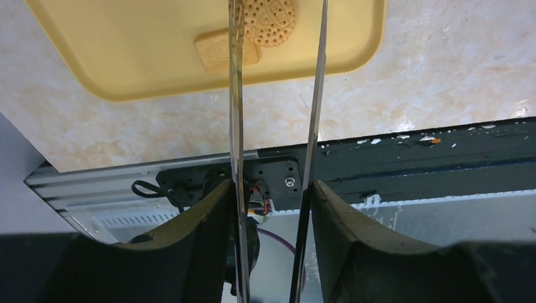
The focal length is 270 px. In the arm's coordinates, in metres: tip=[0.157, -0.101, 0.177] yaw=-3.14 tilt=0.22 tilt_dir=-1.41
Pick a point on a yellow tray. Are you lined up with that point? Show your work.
Yellow tray: pixel (121, 39)
Where the gripper would land: (278, 72)
Error right in the image ≈ -0.153 m
Error up in the image ≈ 0.031 m
Image right, in the arm's axes = (cos(yaw), sin(yaw)) = (cos(-3.14), sin(-3.14)) = (-1.000, -0.002)
Image up, in the arm's axes = (-sin(yaw), cos(yaw)) = (0.002, -1.000)
Move = error right × image right + error up × image up = -0.153 × (-1.000, -0.002) + 0.031 × (0.002, -1.000) = (0.153, -0.031) m
Target = tip + move = (0.157, -0.101) + (0.153, -0.031) = (0.310, -0.132) m
Length of the move = √(0.153² + (-0.031)²) = 0.156 m
Lined up (within 0.02 m)? 0.156 ≥ 0.02, so no
